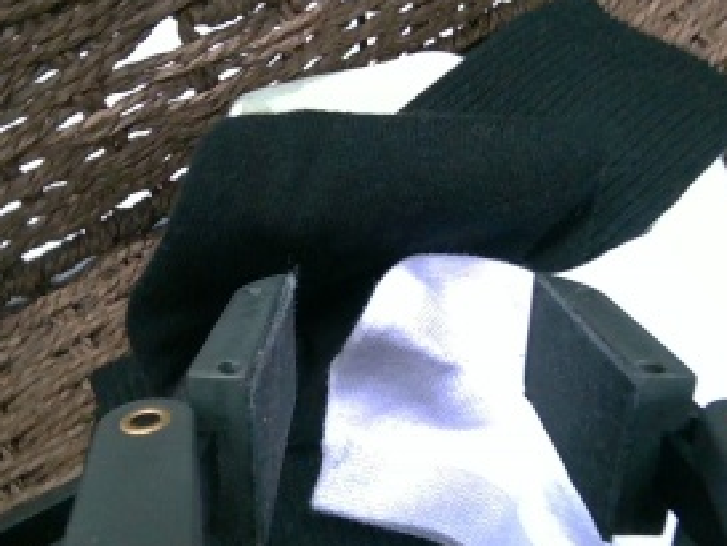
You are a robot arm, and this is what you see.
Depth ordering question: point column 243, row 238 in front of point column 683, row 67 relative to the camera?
Yes.

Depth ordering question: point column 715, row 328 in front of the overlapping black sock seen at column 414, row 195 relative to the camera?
No.

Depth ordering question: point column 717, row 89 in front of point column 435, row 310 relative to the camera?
No.

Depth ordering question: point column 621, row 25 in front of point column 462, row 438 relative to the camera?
No.

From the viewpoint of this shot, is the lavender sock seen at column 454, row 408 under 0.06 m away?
No.

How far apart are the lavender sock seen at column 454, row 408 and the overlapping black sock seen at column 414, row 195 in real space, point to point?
About 0.049 m apart.

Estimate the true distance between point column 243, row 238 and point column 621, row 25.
roughly 0.143 m

